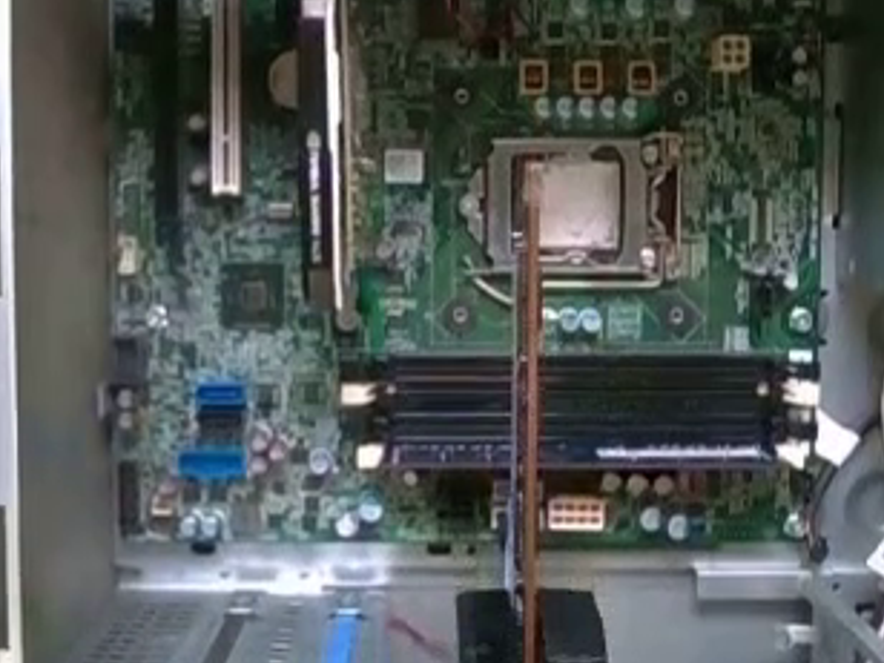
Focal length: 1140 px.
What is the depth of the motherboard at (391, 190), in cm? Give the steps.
True size: about 24.4 cm
Endpoints: (112, 187), (818, 196)
Size in pixels = sqrt((818 - 112)^2 + (196 - 187)^2) = 706 px
Distance = focal length * true size / size in pixels = 1140 * 24.4 / 706 = 39.4 cm
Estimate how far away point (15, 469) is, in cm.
24.6
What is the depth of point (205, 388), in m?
0.390
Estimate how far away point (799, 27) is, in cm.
38.9
